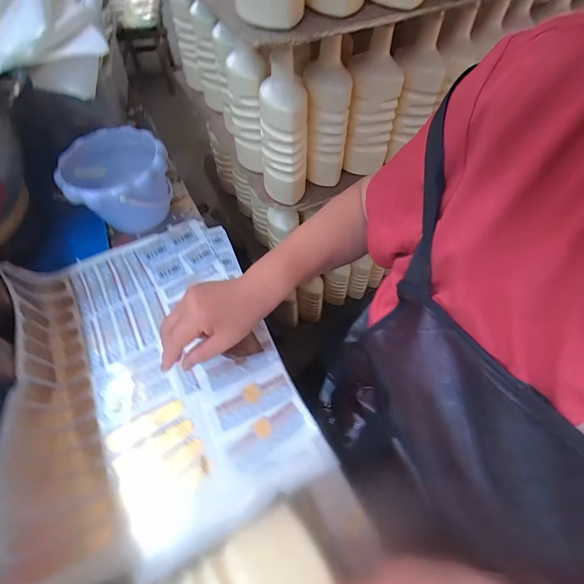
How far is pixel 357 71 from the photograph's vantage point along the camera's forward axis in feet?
1.548

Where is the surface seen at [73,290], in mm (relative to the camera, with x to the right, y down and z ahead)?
(-341, -2, 490)

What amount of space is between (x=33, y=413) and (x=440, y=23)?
74.4 cm

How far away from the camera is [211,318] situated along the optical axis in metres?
0.330

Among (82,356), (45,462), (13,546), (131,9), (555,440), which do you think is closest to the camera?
(555,440)

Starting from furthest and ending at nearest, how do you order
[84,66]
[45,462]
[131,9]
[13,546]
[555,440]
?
[131,9], [84,66], [45,462], [13,546], [555,440]

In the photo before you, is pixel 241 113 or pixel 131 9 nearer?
pixel 241 113

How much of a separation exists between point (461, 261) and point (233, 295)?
22.8 centimetres

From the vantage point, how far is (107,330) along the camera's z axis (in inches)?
17.93

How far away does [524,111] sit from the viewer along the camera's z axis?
184mm

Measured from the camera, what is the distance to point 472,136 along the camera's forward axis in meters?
0.213

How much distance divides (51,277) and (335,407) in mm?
484

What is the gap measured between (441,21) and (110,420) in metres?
0.715

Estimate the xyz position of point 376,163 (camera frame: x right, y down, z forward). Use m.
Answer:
(0.159, -0.243, 0.592)

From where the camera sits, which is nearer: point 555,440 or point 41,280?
point 555,440

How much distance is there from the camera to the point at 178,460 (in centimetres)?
36.3

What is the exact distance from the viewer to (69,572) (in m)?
0.304

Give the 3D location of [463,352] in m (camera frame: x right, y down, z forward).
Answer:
(0.128, 0.045, 0.234)

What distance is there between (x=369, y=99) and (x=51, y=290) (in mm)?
575

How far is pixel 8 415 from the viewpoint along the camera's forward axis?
33.2 cm

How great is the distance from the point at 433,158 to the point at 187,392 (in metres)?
0.379

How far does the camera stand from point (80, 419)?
15.18 inches

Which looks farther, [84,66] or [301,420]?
[84,66]
